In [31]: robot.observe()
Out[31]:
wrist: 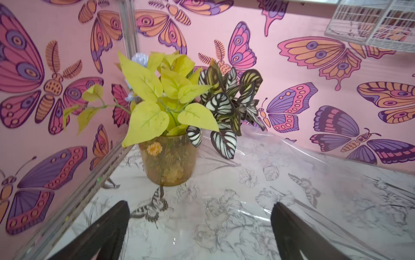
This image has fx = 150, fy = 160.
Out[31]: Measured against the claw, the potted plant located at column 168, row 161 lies left.
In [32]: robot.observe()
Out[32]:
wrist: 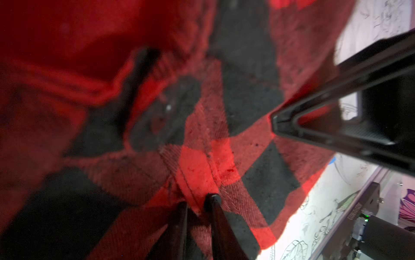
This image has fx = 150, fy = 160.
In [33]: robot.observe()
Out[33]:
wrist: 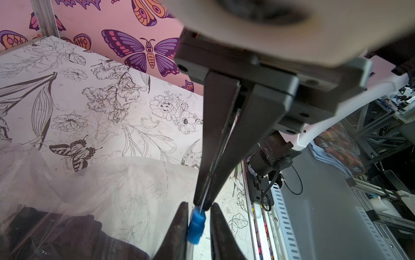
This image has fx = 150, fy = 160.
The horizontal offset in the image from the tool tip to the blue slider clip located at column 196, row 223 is 3 millimeters to the left.
